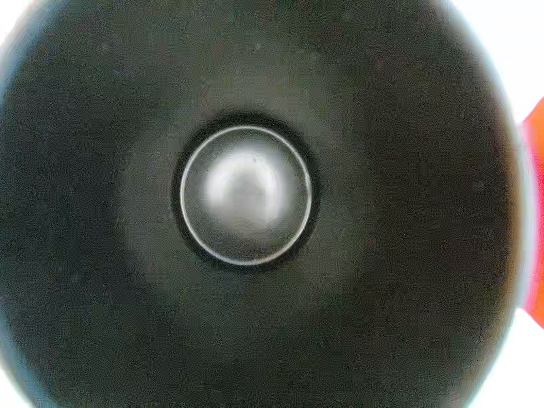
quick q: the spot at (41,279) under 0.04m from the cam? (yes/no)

No.

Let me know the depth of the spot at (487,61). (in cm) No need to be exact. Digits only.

7

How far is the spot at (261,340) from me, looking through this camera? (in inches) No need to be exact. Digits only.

4

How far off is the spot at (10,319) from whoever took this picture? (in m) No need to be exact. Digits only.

0.05

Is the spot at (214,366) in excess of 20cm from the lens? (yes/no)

No.

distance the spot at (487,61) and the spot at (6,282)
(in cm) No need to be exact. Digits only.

14

